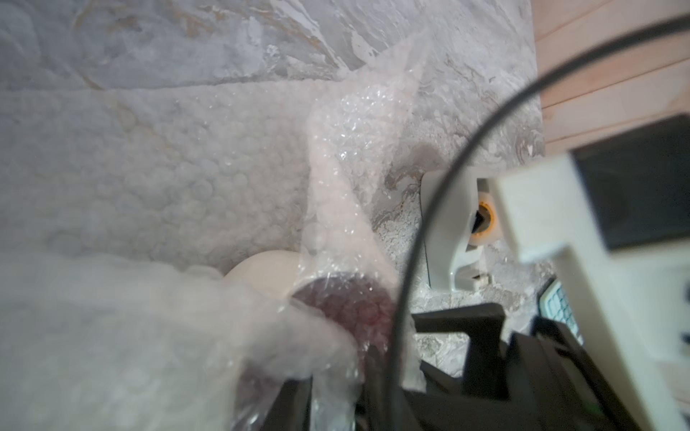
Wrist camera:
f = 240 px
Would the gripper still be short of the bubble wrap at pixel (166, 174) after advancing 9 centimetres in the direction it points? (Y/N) N.
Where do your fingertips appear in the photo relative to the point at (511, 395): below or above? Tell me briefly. The fingertips appear above the point at (511, 395) in the photo.
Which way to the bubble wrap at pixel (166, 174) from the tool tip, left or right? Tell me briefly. To line up with the bubble wrap at pixel (166, 174), the gripper must shift left.
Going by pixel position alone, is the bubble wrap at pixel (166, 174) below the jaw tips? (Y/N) N.
